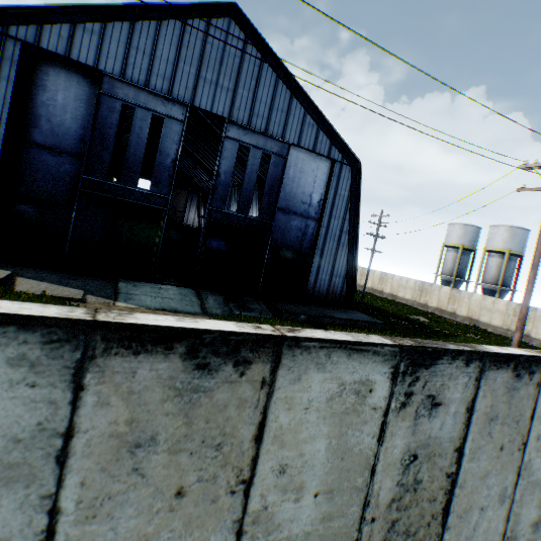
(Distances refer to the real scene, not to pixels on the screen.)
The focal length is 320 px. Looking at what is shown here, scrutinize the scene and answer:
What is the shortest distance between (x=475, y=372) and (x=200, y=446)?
9.38 feet

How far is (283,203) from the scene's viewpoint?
2186cm

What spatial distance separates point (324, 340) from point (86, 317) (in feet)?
5.34

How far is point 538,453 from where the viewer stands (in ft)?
14.3

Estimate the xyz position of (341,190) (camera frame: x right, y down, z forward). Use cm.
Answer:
(520, -598, 2380)

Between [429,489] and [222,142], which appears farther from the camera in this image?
[222,142]

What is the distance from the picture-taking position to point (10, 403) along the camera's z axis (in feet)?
5.44

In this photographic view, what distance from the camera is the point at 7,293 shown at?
39.4 ft

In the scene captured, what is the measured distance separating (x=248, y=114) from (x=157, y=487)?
2082 cm

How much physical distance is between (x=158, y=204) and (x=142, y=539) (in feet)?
58.5

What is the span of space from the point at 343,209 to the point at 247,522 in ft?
76.5

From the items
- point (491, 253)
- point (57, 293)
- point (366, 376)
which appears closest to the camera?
point (366, 376)

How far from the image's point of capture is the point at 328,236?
23974mm

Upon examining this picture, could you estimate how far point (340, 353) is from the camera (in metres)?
2.61

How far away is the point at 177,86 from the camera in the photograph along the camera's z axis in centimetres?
1754

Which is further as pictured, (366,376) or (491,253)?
(491,253)

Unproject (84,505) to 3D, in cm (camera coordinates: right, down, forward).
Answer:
(-108, 135, 193)

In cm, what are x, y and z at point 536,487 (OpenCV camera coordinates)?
(339, 276, 449)

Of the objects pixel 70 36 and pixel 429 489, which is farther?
pixel 70 36

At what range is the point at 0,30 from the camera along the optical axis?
45.1 ft

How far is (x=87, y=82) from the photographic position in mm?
15994

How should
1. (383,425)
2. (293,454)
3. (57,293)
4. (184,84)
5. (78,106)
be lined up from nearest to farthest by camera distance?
(293,454), (383,425), (57,293), (78,106), (184,84)

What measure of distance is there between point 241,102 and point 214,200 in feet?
20.7
